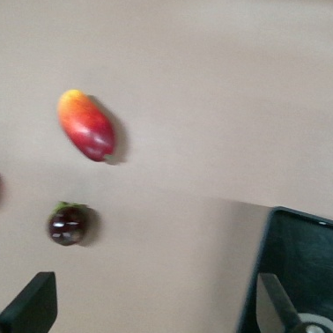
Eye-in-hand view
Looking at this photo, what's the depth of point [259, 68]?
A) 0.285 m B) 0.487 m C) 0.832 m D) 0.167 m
B) 0.487 m
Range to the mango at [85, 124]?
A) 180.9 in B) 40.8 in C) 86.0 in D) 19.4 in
D) 19.4 in
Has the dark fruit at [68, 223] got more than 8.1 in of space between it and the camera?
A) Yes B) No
A) Yes
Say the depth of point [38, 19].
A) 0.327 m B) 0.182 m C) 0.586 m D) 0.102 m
C) 0.586 m
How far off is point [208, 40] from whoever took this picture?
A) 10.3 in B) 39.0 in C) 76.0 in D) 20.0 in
D) 20.0 in
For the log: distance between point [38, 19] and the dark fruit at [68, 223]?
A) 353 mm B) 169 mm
A) 353 mm
